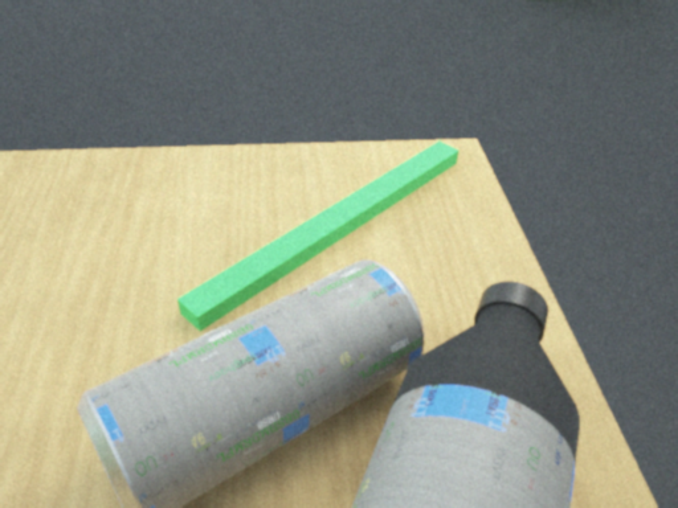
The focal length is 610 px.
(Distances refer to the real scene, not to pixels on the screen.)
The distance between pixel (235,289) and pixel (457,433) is 15 cm.
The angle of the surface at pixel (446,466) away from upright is 75 degrees.
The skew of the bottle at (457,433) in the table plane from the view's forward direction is 21 degrees.
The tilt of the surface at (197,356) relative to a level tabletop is 12 degrees.
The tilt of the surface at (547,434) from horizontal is 35 degrees.
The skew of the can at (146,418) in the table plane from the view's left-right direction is 36 degrees.
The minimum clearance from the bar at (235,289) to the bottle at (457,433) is 10 cm.
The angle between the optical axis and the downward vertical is 48 degrees.
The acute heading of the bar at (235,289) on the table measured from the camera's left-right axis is 46 degrees.
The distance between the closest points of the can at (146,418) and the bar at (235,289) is 4 cm.
